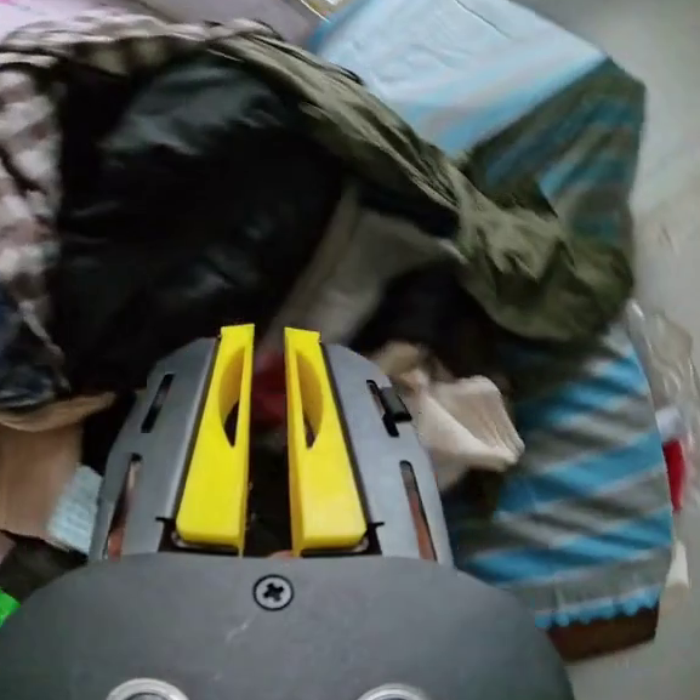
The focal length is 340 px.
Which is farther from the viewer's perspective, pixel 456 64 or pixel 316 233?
pixel 456 64

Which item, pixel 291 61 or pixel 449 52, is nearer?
pixel 291 61

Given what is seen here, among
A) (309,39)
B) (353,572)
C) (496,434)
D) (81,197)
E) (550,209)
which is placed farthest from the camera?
(309,39)

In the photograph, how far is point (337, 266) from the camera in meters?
0.36

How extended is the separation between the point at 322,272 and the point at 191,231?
0.476 ft

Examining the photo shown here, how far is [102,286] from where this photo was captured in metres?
0.27

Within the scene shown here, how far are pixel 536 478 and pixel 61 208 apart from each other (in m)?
0.79

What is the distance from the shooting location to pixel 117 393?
31.9 cm

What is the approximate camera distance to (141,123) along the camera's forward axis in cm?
26.2

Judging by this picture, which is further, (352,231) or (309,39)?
(309,39)

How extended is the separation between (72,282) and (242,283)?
177mm

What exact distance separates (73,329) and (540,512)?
2.388 feet

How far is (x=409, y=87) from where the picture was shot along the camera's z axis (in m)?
0.90

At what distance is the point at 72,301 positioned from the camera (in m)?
0.26

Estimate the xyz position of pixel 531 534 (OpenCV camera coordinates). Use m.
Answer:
(0.330, 0.313, 0.513)

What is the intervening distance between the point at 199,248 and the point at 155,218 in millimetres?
54

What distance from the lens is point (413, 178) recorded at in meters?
0.37

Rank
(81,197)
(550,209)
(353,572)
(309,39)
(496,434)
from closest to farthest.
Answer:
(353,572) < (81,197) < (496,434) < (550,209) < (309,39)

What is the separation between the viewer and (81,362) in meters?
0.28

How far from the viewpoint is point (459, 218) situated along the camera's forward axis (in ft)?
1.34

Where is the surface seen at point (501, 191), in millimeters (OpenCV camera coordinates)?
(360, -345, 699)

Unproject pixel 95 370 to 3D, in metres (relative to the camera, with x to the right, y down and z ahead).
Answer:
(-0.265, 0.026, 0.289)

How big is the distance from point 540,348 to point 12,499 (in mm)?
788
